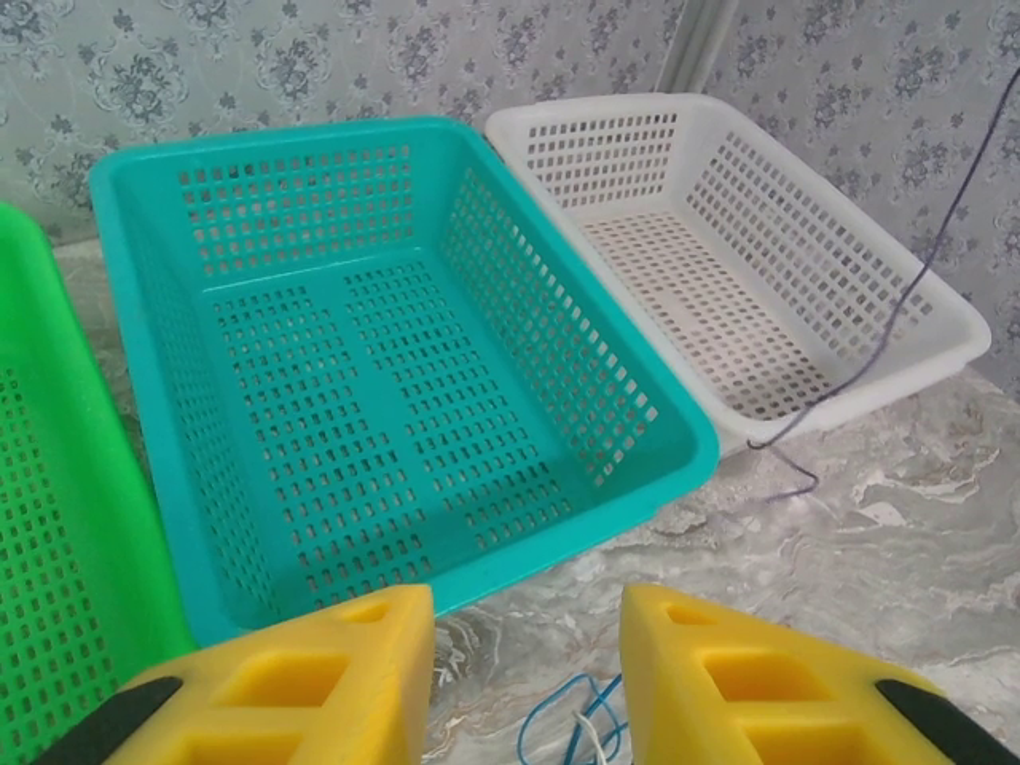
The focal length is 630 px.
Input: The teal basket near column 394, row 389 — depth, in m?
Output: 0.44 m.
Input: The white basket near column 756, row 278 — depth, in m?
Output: 0.58 m.
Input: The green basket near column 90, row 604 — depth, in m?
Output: 0.32 m.
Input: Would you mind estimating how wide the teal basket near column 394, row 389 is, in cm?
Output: 26 cm.
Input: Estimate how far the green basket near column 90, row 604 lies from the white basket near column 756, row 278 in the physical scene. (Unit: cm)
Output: 56 cm.
